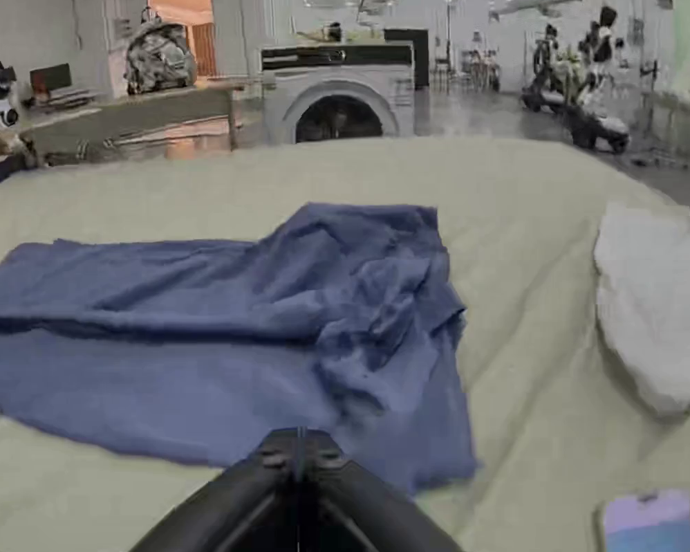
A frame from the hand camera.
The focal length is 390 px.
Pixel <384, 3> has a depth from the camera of 630.0 cm.
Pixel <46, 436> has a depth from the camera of 22.8 cm.
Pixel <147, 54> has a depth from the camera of 113.3 cm.
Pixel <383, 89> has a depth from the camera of 137.9 cm.
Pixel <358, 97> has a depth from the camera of 139.9 cm.
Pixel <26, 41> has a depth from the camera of 354.6 cm.
